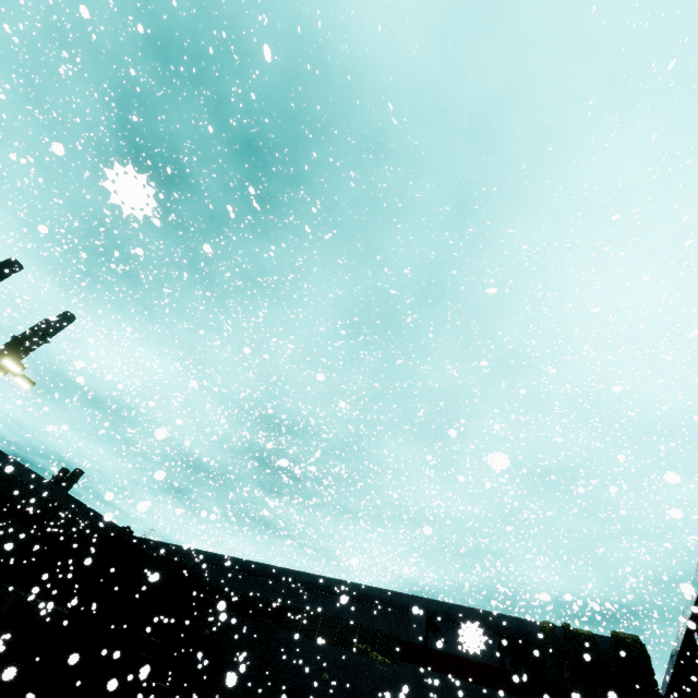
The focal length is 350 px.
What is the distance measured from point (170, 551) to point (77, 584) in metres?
14.0

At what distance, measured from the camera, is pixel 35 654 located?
16297 mm

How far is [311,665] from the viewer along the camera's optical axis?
22641 millimetres

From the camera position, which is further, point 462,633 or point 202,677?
point 202,677

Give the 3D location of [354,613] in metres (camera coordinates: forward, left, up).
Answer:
(23.91, -0.41, -18.12)

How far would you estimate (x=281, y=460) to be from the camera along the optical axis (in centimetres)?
672

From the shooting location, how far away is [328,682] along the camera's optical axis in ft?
70.9

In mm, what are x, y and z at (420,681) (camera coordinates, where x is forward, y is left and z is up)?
(19922, -4078, -18957)

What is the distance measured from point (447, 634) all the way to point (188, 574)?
17.7 meters

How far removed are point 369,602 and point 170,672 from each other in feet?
50.0

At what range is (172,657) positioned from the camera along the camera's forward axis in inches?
1065

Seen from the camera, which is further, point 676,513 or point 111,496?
point 111,496

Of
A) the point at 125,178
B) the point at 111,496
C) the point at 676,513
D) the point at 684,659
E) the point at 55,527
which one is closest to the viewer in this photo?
the point at 125,178

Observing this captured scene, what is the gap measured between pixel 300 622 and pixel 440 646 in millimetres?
20346

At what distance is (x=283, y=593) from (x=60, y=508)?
77.2ft

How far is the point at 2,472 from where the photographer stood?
98.7 ft

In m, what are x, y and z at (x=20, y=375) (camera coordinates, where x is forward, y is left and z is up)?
(14.96, 14.10, -1.15)

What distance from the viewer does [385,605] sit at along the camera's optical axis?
23.3 metres

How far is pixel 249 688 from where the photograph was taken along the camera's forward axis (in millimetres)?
22906

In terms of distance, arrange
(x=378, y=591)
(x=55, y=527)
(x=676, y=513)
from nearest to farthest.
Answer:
(x=676, y=513), (x=378, y=591), (x=55, y=527)

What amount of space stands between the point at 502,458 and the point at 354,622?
91.7ft

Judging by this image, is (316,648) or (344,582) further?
(344,582)

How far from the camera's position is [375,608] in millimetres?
23656
